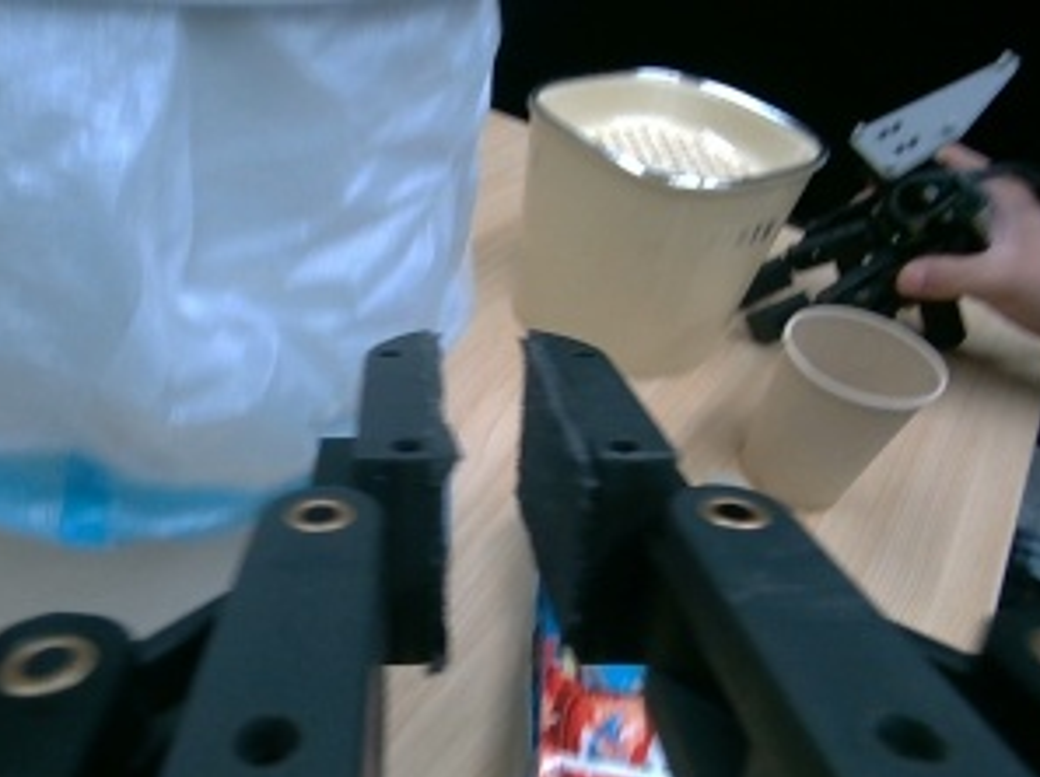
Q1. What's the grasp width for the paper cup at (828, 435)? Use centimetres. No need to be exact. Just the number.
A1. 6

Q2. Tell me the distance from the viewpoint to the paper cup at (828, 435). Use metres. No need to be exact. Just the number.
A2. 0.35

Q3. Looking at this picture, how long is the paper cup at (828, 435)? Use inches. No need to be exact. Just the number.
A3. 4

